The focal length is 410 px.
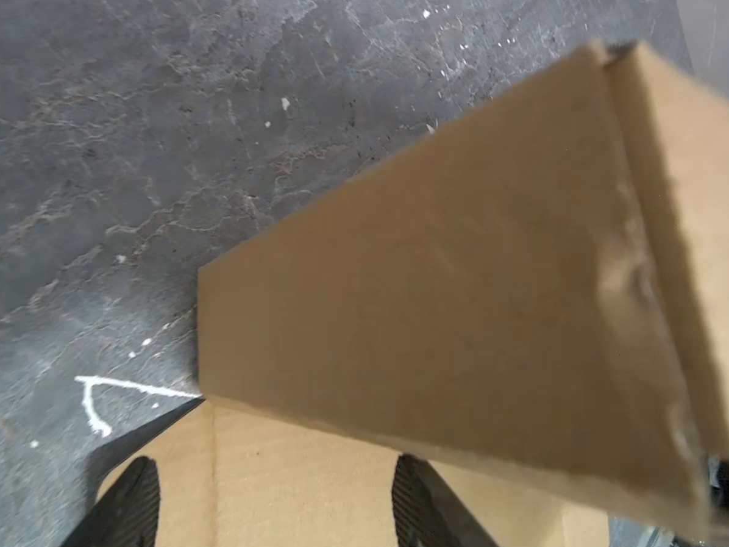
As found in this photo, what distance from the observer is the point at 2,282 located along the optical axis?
12.5 centimetres

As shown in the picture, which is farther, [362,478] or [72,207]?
[362,478]

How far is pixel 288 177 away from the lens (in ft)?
0.679

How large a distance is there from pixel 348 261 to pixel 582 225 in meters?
0.045

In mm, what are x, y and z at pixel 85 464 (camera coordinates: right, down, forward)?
(-107, 69, 143)

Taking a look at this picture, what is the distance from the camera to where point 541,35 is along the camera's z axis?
378 millimetres

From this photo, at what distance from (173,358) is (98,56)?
12.4cm

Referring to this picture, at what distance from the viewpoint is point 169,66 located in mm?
168

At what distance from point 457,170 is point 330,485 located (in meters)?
0.189

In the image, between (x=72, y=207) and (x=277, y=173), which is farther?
(x=277, y=173)

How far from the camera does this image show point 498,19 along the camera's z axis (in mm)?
338

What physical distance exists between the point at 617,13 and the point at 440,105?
32.1cm

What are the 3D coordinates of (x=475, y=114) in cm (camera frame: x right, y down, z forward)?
(1.6, -2.3, 6.8)

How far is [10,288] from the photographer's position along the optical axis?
127mm

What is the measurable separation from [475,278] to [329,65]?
199mm

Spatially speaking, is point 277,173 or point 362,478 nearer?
point 277,173

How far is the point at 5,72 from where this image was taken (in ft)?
0.414

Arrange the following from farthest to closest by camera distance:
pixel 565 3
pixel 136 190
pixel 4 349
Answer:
1. pixel 565 3
2. pixel 136 190
3. pixel 4 349

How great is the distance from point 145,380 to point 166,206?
70 mm

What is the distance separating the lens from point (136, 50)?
0.158 m

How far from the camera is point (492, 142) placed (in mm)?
66

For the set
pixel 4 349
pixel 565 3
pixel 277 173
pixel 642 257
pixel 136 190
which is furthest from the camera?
pixel 565 3

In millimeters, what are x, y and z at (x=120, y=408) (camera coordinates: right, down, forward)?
(-98, 51, 151)
